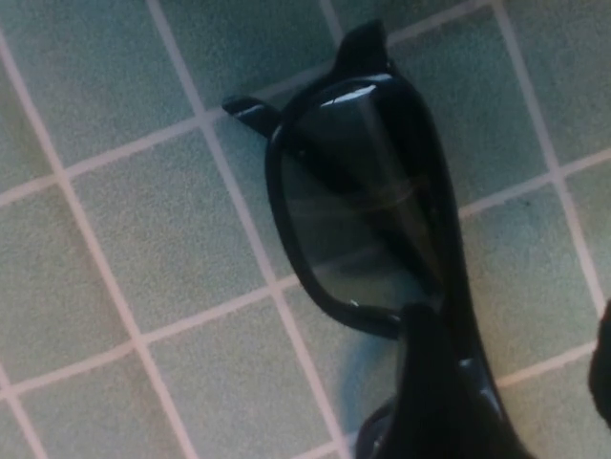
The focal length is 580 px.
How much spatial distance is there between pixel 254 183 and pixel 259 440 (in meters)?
0.08

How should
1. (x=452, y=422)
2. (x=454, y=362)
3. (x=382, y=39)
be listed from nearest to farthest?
(x=452, y=422) → (x=454, y=362) → (x=382, y=39)

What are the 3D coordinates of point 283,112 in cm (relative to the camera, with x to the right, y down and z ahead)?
(-0.6, -3.6, 16.0)

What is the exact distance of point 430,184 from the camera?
0.533 ft

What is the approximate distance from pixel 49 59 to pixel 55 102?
0.46 inches

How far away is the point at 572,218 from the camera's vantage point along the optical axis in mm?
172

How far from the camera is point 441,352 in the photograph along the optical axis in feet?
0.30

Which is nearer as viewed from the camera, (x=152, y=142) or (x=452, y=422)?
(x=452, y=422)

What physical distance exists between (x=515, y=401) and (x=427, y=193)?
70mm

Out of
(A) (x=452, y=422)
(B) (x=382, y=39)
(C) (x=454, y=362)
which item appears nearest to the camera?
(A) (x=452, y=422)

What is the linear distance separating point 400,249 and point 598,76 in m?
0.08

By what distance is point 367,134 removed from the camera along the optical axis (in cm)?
15.9

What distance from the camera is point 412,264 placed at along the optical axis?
0.541 feet

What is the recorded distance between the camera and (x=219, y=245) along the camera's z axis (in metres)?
0.17

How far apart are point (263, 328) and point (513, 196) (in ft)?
0.27

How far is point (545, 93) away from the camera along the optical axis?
169 millimetres

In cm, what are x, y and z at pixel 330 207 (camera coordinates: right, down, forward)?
(0.8, -0.9, 16.2)

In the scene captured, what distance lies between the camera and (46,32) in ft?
0.53

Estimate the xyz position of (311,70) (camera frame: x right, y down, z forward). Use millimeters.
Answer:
(2, -49, 165)

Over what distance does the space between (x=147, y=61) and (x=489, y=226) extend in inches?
4.28

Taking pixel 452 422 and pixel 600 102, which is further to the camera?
pixel 600 102

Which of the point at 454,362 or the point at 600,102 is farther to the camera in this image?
the point at 600,102

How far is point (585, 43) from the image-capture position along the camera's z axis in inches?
6.62
